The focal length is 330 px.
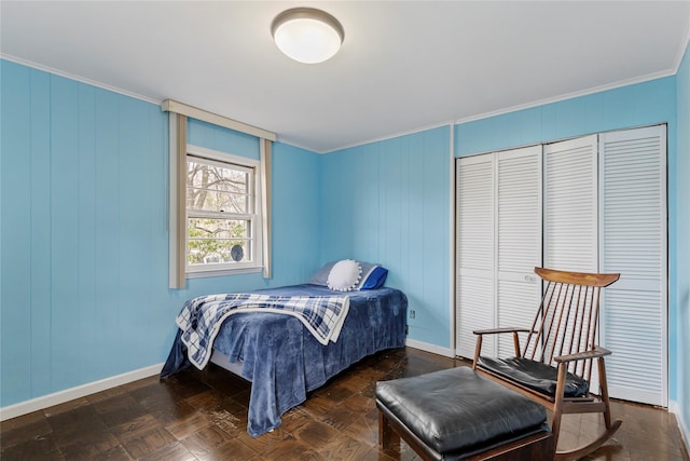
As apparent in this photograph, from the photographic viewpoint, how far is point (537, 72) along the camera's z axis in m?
2.39

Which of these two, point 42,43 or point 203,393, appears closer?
point 42,43

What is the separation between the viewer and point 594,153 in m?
2.59

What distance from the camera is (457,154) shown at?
3350mm

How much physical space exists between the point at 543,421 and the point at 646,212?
1.83 metres

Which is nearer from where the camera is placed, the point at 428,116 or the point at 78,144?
the point at 78,144

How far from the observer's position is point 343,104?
296cm

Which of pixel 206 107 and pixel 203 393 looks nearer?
pixel 203 393

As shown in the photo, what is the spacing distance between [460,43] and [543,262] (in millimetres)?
1931

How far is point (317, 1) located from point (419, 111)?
1.70m

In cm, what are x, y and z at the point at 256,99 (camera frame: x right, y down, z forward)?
(-78, -115, 288)

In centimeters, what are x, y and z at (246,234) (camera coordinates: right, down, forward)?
(-112, 5, 373)

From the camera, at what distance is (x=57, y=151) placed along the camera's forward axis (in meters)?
2.37

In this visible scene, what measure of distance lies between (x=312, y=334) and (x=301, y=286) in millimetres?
1483

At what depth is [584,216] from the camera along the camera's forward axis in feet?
8.61

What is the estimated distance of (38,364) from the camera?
227 centimetres

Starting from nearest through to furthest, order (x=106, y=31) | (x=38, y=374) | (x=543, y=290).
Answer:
(x=106, y=31) < (x=38, y=374) < (x=543, y=290)

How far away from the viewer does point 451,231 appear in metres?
3.34

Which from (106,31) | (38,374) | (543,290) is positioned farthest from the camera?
(543,290)

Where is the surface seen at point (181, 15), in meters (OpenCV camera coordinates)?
(-0.89, -1.17, 1.78)

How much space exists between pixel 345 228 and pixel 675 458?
131 inches

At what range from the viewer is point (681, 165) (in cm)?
215

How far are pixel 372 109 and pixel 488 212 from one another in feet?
4.88
